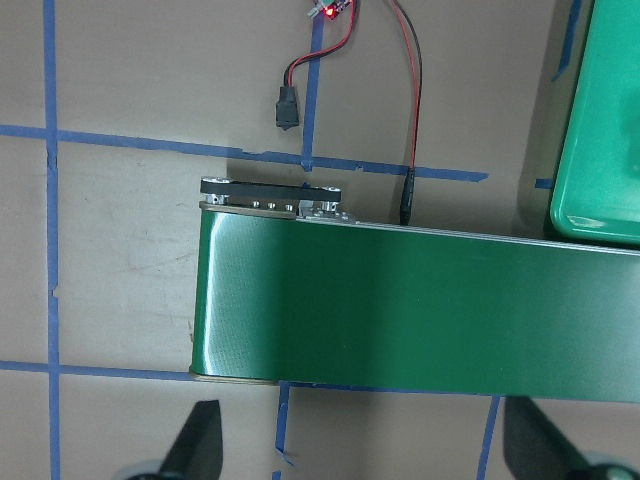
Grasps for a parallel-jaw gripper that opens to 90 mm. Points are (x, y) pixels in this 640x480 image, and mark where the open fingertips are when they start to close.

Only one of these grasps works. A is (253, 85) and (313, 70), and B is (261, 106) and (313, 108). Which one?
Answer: B

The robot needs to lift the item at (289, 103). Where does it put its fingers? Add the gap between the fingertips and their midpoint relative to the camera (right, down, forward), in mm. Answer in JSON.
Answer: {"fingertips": [[265, 107], [309, 107]], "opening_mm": 41, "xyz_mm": [-33, -127, 439]}

